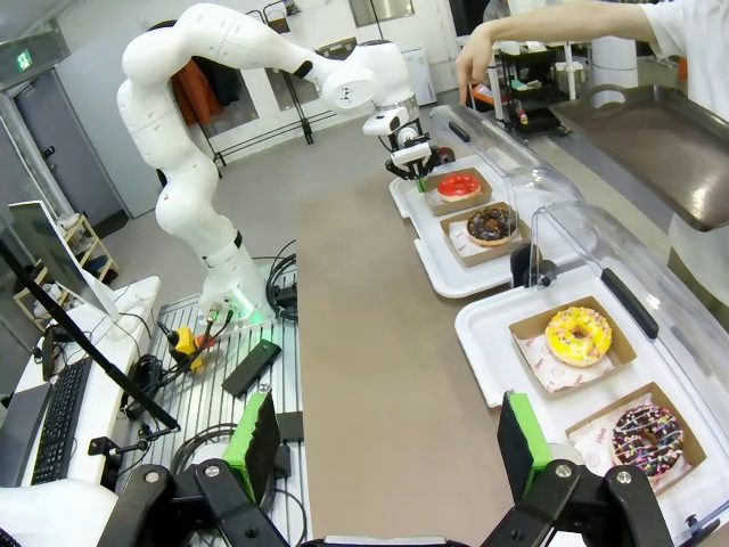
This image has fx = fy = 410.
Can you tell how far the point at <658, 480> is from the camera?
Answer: Roughly 347 mm
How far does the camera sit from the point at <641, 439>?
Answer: Roughly 371 mm
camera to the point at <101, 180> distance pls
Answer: Roughly 3638 mm
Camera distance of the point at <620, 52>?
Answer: Roughly 2288 mm
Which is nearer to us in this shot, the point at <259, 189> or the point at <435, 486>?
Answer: The point at <435, 486>
